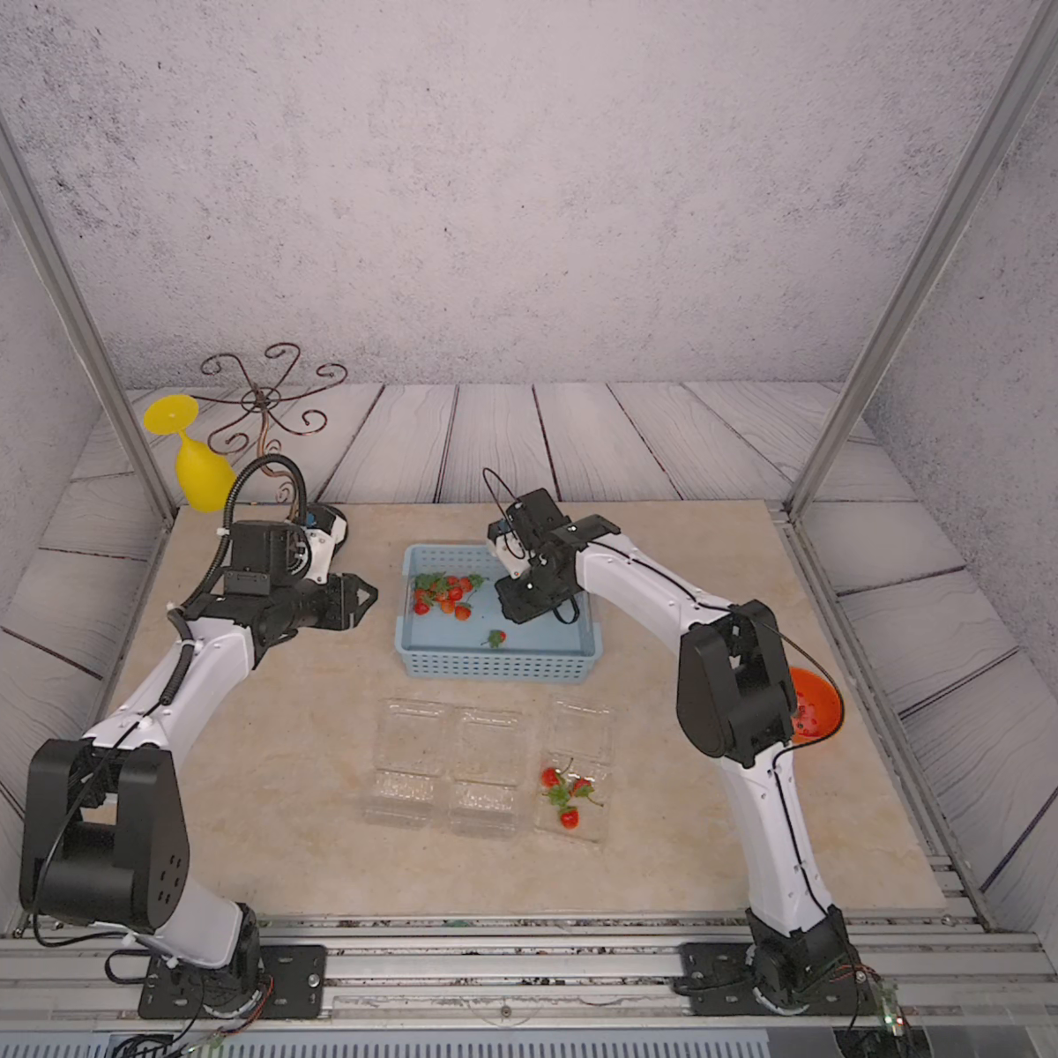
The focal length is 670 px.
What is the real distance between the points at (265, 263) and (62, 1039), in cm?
96.8
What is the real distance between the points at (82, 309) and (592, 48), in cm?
75.1
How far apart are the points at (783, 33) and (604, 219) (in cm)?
25.6
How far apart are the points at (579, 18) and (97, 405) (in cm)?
84.5
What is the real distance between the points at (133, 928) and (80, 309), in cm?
84.7
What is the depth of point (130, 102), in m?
0.781
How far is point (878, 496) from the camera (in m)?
1.044
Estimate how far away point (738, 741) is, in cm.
59.5
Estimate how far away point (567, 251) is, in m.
0.920
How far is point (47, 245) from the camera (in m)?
0.879
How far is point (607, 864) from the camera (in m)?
0.833
